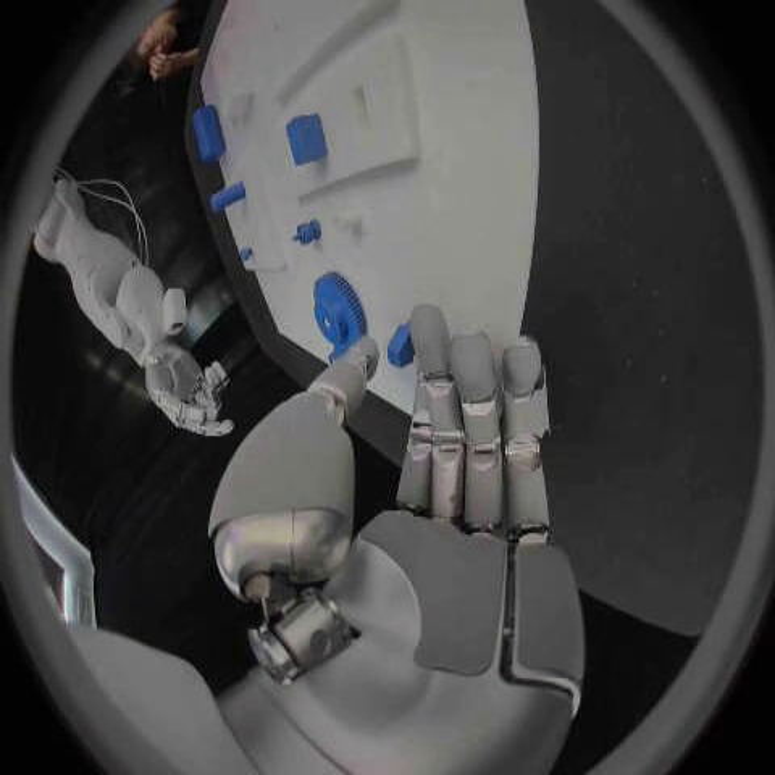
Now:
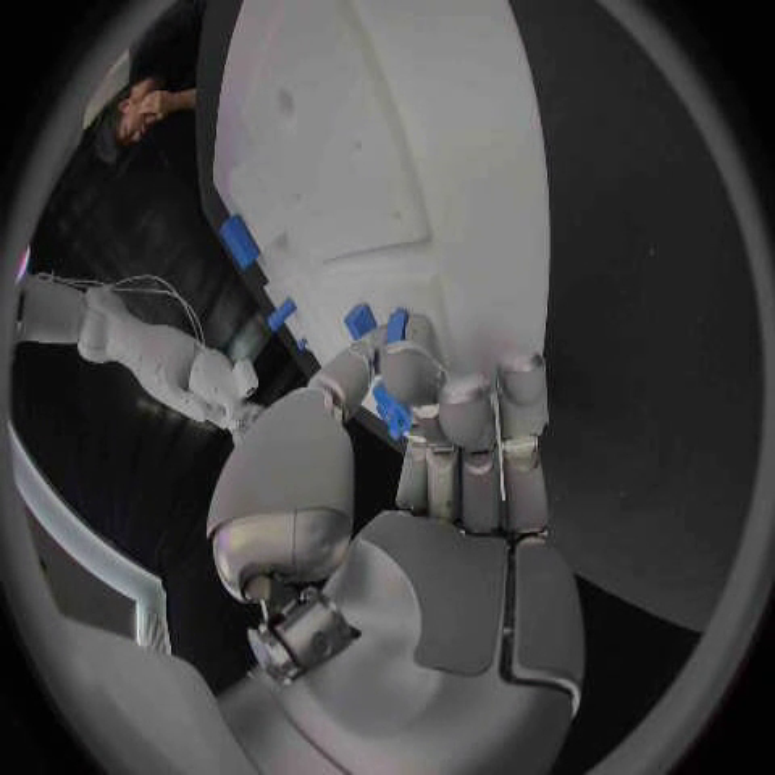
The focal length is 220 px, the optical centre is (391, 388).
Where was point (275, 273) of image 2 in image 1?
[234, 168]
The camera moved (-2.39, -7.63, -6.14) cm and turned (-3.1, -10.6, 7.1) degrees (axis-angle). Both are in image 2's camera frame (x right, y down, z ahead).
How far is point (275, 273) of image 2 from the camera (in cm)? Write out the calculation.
Match in image 1: (234, 168)
Lens distortion: too large to triangulate
Estimated depth ≈ 25.8 cm
